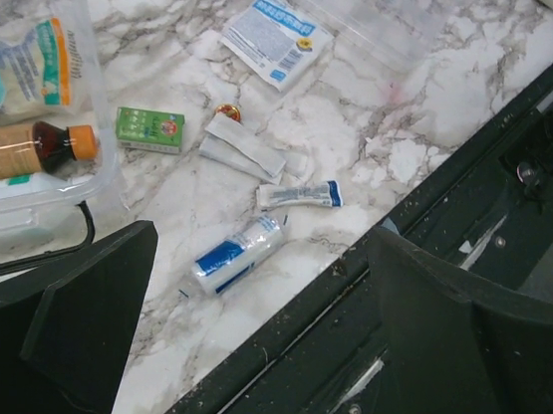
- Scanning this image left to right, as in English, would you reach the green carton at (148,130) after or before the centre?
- Before.
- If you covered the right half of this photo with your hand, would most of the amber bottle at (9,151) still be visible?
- Yes.
